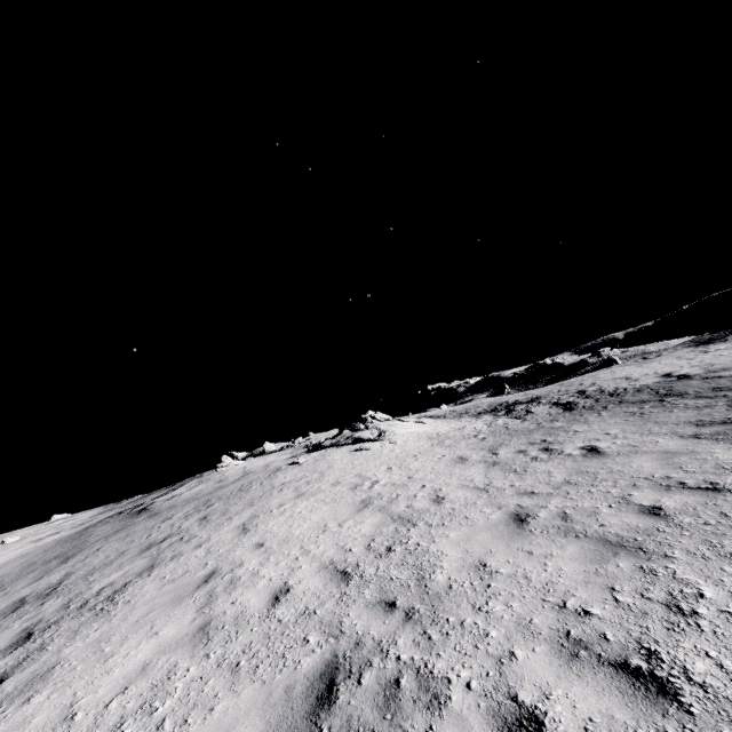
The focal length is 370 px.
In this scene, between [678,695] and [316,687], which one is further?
[316,687]

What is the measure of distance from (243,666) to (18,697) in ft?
10.6

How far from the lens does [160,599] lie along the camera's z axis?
21.7 ft

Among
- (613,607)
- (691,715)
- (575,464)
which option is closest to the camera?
(691,715)

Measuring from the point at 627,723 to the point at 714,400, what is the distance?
37.7 ft

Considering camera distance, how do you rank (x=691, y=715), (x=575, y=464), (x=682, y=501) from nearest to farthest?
(x=691, y=715)
(x=682, y=501)
(x=575, y=464)

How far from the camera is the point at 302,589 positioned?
587cm

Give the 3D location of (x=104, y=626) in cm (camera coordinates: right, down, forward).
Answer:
(-443, 441, 620)

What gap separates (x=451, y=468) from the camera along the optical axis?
441 inches

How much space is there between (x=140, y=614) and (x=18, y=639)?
2435mm

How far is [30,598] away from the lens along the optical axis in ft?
27.6

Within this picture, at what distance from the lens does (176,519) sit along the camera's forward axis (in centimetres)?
1188

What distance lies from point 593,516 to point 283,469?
38.2 ft

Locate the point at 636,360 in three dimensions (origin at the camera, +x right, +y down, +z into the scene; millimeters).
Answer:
(19551, -372, 26453)

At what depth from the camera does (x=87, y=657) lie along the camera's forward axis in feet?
17.6

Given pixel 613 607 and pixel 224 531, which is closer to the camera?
pixel 613 607

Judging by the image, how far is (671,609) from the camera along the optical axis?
3.52 meters

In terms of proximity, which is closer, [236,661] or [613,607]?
[613,607]

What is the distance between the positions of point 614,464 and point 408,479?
520 centimetres

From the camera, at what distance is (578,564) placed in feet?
15.2

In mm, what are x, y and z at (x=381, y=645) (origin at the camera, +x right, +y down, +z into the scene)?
(174, 3158, 4133)

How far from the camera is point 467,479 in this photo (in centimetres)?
968

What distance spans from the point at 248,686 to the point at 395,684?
5.62 ft
